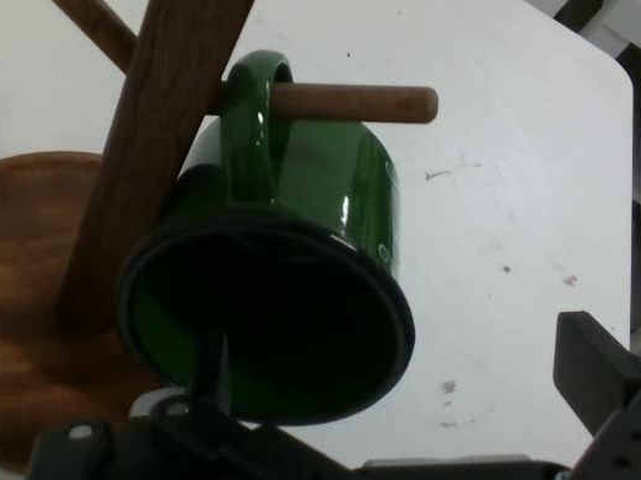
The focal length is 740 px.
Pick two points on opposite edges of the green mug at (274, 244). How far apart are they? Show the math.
Real size ≈ 8.0 cm
Endpoints: (174, 190), (411, 319)
Apparent size = √((411 − 174)² + (319 − 190)²) = 270 px
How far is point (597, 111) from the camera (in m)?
0.565
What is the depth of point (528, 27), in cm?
59.0
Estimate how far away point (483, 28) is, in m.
0.561
